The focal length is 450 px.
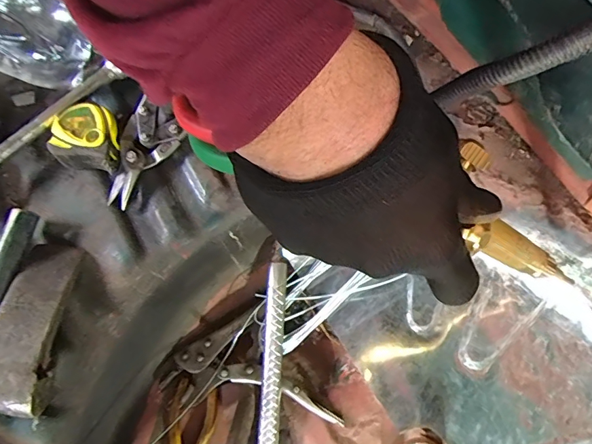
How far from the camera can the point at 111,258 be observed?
17.93 inches

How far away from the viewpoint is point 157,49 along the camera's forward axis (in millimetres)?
157

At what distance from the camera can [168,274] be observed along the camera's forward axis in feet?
1.527

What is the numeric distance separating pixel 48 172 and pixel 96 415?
0.871ft

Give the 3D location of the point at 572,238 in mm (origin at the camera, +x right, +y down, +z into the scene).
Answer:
(281, 17, 453)

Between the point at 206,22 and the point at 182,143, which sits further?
the point at 182,143

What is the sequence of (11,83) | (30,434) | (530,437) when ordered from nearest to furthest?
1. (30,434)
2. (530,437)
3. (11,83)

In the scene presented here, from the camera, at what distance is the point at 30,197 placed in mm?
479

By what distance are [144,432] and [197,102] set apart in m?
0.460

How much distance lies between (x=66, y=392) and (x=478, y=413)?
1.372 feet

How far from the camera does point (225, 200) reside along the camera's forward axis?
472mm

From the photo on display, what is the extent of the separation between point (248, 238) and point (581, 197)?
35.1 centimetres

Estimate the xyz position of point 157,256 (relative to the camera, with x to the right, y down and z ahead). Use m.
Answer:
(-0.143, 0.035, 0.460)

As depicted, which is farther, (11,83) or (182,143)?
(11,83)

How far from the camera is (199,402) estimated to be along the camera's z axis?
1.654ft

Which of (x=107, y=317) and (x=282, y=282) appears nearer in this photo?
(x=107, y=317)

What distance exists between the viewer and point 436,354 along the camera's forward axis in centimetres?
51.0

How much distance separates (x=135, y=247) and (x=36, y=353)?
0.421ft

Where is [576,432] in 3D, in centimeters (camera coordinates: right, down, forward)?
(30.1, 22.7, 48.0)

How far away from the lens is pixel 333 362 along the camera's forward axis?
1.771 feet

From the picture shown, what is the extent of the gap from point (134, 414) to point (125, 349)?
102 millimetres

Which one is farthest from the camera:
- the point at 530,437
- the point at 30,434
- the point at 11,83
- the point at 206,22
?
the point at 11,83

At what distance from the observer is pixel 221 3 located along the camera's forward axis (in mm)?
142
